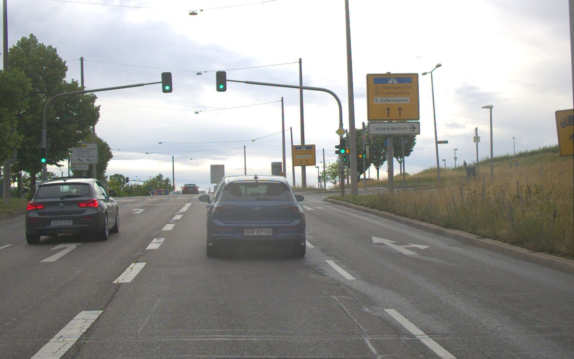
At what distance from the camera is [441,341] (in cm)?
928

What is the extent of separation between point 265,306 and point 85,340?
108 inches

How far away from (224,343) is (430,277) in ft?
19.2

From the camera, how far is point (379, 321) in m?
10.5

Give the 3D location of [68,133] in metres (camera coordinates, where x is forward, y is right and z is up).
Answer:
(59.43, -12.56, 2.41)

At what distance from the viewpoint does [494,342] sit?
30.0 feet

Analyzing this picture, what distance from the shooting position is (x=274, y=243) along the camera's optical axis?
16774 millimetres

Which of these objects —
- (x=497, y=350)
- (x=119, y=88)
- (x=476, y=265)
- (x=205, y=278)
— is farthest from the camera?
(x=119, y=88)

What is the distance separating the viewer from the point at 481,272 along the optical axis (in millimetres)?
15242

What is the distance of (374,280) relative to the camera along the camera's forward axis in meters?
14.1

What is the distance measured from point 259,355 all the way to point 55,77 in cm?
5365

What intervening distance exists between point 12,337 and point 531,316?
5.20 m

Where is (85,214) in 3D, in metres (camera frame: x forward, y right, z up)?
(21.54, -4.19, -0.81)

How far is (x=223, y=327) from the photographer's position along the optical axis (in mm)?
10087

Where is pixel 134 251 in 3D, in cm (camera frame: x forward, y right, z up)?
(1959, -288, -144)

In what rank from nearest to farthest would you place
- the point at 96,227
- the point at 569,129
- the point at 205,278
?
the point at 205,278, the point at 569,129, the point at 96,227

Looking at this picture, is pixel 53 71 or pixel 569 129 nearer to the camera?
pixel 569 129

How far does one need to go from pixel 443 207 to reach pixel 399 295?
14806 millimetres

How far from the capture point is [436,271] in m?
15.5

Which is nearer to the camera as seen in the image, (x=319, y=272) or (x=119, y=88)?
(x=319, y=272)

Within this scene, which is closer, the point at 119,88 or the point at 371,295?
the point at 371,295

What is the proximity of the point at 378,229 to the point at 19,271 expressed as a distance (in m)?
11.4

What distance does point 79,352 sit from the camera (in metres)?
8.79
